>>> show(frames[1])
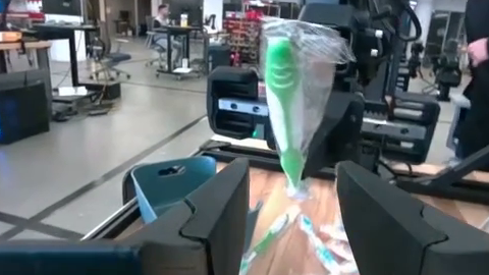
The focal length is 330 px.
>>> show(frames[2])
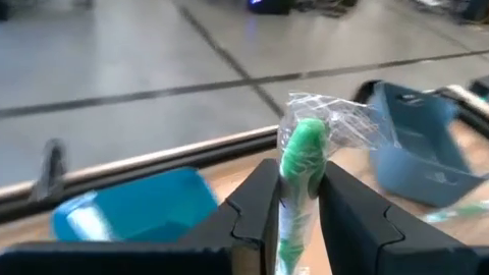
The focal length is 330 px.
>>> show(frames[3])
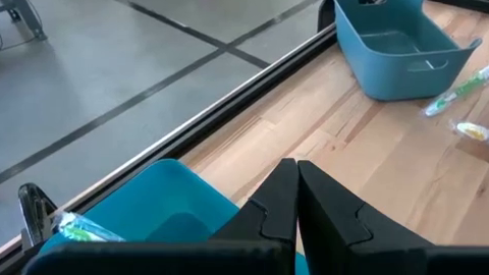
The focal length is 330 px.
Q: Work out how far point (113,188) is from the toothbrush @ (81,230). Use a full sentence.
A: A string stretched from point (113,188) to the toothbrush @ (81,230) would measure 0.10 m.
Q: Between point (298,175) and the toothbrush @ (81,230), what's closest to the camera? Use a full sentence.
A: Between point (298,175) and the toothbrush @ (81,230), the one that comes first in depth is point (298,175).
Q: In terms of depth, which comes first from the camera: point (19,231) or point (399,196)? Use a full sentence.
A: Between point (19,231) and point (399,196), the one that comes first in depth is point (399,196).
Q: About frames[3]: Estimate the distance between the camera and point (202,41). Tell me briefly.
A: Point (202,41) lies at roughly 2.47 m from the camera.
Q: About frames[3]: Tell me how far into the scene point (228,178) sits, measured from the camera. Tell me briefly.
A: The scene depth at point (228,178) is 0.37 m.
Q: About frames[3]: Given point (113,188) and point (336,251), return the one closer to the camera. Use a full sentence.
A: Comparing point (113,188) with point (336,251), the nearer to the camera is point (336,251).
